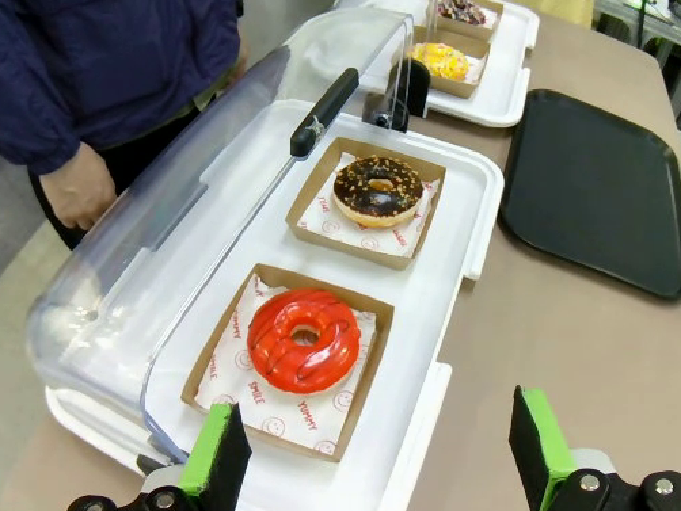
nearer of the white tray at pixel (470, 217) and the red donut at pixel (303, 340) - the red donut
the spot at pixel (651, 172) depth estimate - 24.0 inches
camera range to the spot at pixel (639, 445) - 14.6 inches
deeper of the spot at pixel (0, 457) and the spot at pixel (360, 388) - the spot at pixel (0, 457)
